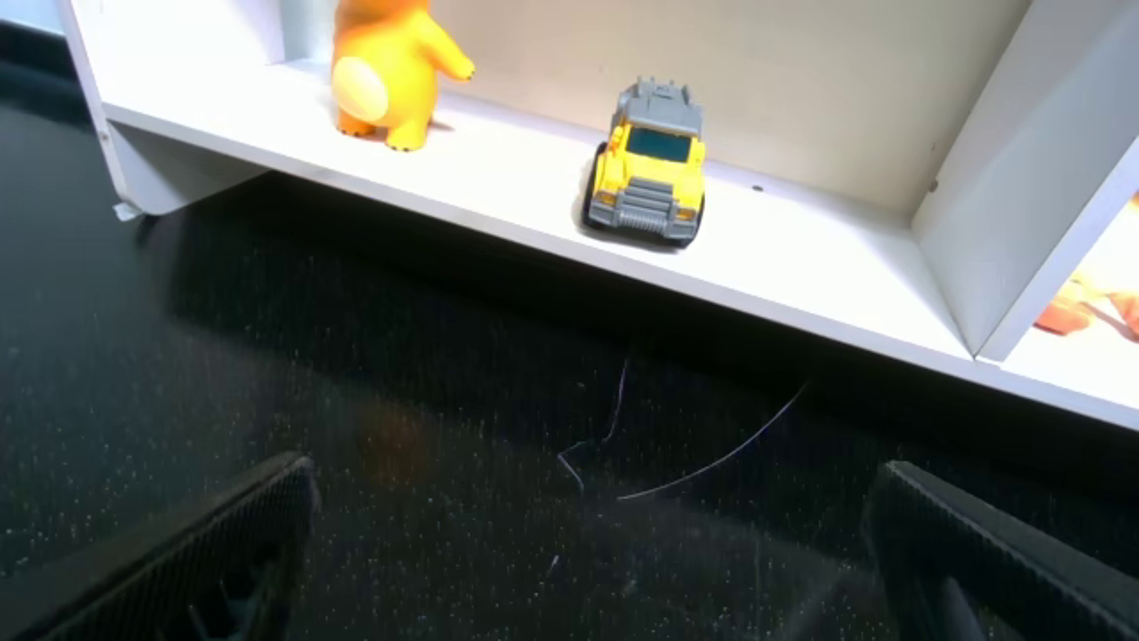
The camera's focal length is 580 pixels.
- If the image were rotated 180 degrees, which side would the orange toy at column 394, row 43 be on, left or right?
- right
- Which side of the yellow truck is the midpoint between the yellow truck and the orange toy, left or right?
- left
